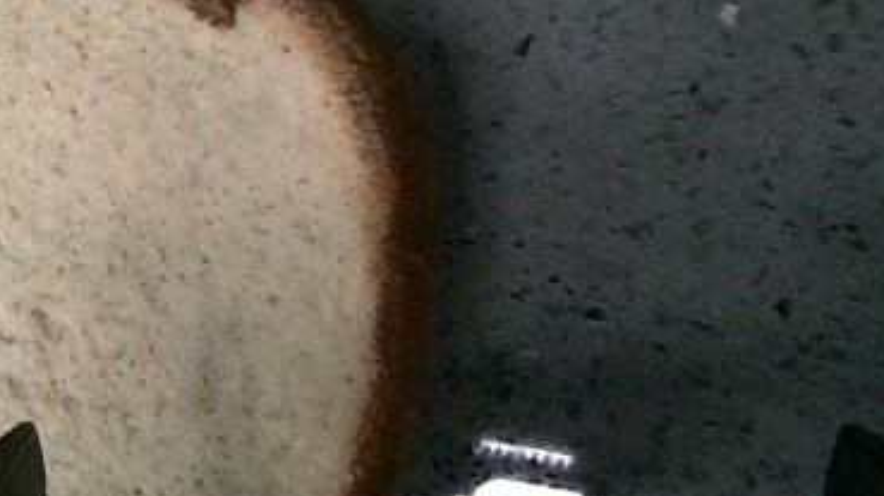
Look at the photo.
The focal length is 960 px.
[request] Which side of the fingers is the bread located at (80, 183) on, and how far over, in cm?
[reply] left 4.4 cm
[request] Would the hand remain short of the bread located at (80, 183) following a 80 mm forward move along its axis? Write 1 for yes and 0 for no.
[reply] 0
